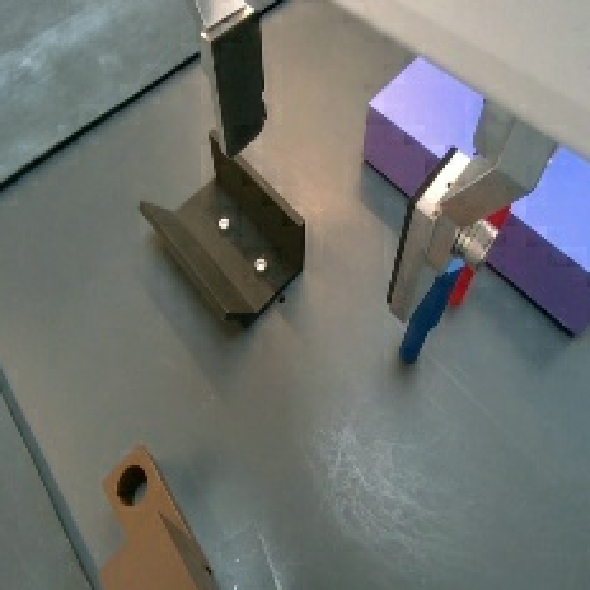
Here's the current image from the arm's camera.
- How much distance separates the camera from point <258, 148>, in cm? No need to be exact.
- Close to 43 centimeters.
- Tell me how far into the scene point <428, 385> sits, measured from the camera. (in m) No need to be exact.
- 0.31 meters, roughly.
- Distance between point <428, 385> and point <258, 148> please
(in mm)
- Just about 251 millimeters.
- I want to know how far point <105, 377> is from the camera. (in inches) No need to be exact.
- Looks like 13 inches.
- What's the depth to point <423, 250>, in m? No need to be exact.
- Close to 0.12 meters.
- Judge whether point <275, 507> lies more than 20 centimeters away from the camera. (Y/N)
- Y
